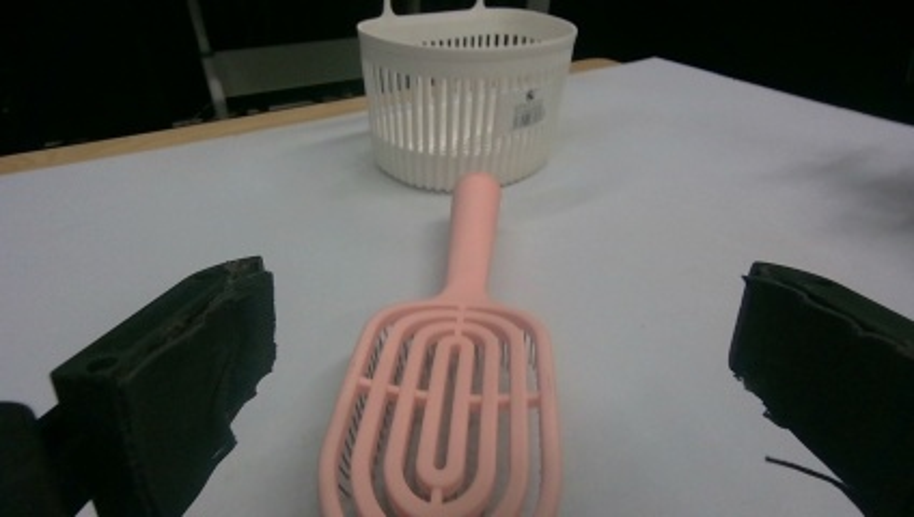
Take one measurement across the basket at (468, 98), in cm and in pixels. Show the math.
Real span ≈ 13.8 cm
Edges: (367, 95), (561, 95)
Apparent span = 561 − 367 = 194 px
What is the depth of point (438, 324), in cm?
19.3
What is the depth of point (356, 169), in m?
0.368
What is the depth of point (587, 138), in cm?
43.7
